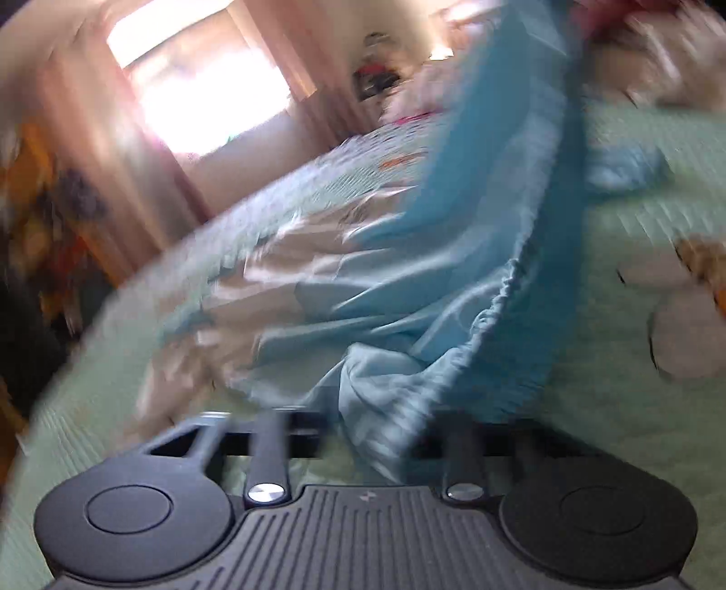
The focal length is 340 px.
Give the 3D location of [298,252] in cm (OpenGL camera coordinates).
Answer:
(-8.5, 7.7, -41.0)

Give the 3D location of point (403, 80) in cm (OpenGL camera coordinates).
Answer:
(25.3, 164.1, -196.3)

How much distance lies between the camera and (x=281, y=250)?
426 mm

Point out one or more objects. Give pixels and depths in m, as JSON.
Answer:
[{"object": "light blue garment", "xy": [408, 295], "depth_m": 0.219}, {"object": "green quilted bedspread", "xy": [612, 363], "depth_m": 0.139}]

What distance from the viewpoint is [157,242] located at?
6.275 feet

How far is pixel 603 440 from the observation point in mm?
115

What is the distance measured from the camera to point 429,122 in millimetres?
1038

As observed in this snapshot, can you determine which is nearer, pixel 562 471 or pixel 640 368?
pixel 562 471

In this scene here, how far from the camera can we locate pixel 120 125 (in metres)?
1.58

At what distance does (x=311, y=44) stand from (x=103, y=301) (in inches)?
89.43

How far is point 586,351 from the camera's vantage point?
0.15 meters

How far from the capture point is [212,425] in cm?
8.5

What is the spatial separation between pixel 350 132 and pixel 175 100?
1673mm

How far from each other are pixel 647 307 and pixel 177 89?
339.5cm

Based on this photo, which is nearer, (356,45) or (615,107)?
(615,107)

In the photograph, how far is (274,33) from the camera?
173.8 cm

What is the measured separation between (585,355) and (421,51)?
98.54 inches

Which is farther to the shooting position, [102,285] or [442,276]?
[102,285]
